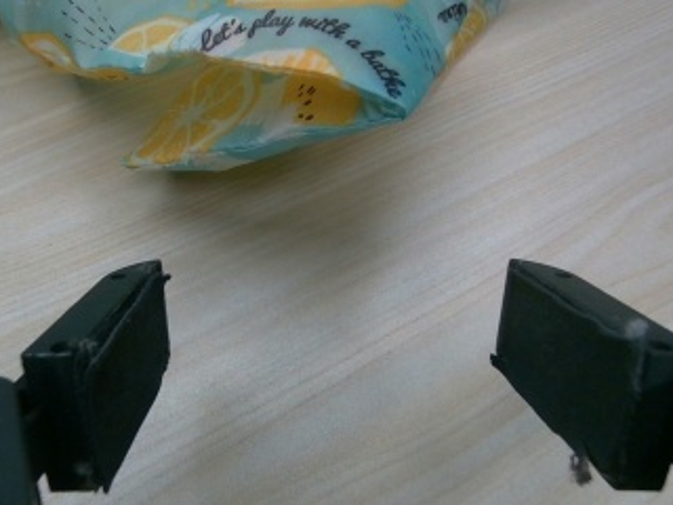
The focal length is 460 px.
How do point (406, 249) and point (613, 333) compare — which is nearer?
point (613, 333)

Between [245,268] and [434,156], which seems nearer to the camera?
[245,268]

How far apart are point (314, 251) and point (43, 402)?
9.7cm

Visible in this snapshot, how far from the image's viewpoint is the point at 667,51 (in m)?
0.212

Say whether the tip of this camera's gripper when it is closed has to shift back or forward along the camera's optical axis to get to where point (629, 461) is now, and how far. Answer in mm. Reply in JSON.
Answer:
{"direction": "back", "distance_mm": 43}

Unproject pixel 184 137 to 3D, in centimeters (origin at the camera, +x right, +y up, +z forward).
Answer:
(-5.1, 3.8, 14.8)

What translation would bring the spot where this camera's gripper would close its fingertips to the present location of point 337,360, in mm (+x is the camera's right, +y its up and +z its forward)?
(1, -24, 18)

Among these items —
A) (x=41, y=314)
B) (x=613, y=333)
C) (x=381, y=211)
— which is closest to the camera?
(x=613, y=333)

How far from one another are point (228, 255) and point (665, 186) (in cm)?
15.8

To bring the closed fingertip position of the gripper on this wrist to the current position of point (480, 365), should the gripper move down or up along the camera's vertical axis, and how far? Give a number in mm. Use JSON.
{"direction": "down", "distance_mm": 25}

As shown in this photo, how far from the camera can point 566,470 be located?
0.404 ft

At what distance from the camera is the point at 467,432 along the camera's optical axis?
126 millimetres

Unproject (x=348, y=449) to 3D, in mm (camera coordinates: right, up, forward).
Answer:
(3, -52, 121)

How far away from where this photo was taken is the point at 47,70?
0.605 ft

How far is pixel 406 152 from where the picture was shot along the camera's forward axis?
174mm

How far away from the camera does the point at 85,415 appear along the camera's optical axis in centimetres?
6.3

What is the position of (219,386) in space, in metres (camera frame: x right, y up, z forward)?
(-0.033, -0.038, 0.126)

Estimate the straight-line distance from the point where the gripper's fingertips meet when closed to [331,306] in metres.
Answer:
0.028

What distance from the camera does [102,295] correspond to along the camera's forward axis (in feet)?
0.257

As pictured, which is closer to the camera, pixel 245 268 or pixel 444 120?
pixel 245 268

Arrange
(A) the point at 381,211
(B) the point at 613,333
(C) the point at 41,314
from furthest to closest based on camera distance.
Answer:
(A) the point at 381,211, (C) the point at 41,314, (B) the point at 613,333

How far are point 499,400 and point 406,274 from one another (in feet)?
0.147

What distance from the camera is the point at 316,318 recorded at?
13.8 cm

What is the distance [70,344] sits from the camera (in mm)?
63

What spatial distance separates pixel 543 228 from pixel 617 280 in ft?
0.089

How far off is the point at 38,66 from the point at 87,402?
185 mm
